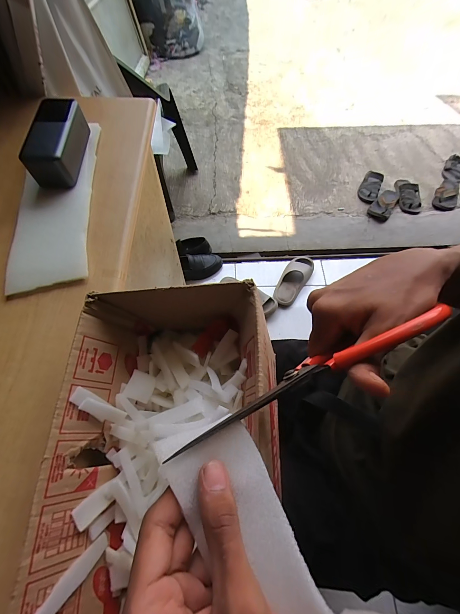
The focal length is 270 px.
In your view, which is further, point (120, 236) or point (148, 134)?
point (148, 134)

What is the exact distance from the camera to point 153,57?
6.697 ft

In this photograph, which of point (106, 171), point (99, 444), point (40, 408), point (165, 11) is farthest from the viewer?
point (165, 11)

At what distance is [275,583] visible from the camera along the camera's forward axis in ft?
0.428

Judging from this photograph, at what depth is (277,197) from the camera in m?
1.443

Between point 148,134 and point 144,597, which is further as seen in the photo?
point 148,134

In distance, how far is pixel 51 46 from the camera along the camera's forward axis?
1.514 feet

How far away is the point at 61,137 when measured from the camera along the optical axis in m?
0.367

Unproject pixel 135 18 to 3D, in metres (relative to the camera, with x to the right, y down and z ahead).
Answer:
(-0.620, -1.888, 1.796)

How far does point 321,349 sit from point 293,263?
102.5 cm

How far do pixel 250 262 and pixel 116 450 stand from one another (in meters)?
1.052

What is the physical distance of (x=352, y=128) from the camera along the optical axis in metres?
1.729

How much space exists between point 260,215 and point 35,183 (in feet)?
3.668

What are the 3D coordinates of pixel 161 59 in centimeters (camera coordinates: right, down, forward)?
(-51.6, -185.8, 205.9)

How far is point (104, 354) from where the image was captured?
275 mm

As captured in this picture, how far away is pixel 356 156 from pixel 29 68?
5.575 feet

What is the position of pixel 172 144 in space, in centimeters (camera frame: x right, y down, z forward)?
(-33.2, -93.8, 158.1)

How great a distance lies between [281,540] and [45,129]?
503 mm

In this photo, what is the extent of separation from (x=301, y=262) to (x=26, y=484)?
1.116 m

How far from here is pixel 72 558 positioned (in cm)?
21.3

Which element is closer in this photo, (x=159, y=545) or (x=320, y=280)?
(x=159, y=545)

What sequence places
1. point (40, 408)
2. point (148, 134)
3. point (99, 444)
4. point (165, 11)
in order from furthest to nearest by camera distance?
point (165, 11)
point (148, 134)
point (40, 408)
point (99, 444)

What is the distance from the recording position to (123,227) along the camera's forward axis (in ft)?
1.245
